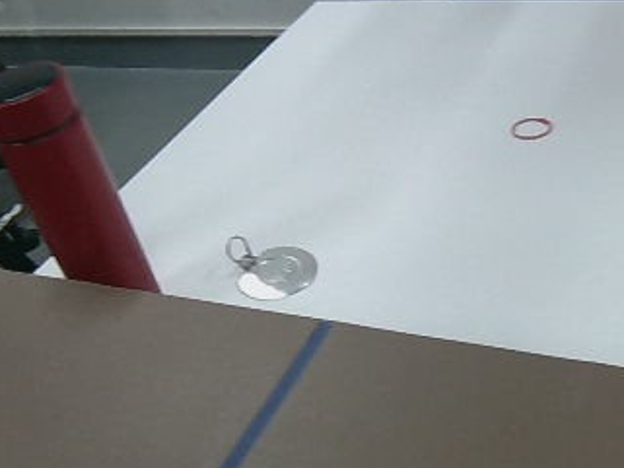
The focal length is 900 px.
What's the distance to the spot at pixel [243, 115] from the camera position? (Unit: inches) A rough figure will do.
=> 41 in
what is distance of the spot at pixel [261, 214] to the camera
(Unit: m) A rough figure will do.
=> 0.87 m
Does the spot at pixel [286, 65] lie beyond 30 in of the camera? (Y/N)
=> Y
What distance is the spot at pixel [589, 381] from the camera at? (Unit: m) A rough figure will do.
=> 0.47 m
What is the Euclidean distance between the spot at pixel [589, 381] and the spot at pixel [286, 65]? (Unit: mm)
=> 731 mm
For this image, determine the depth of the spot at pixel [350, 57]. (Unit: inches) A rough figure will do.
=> 43 in
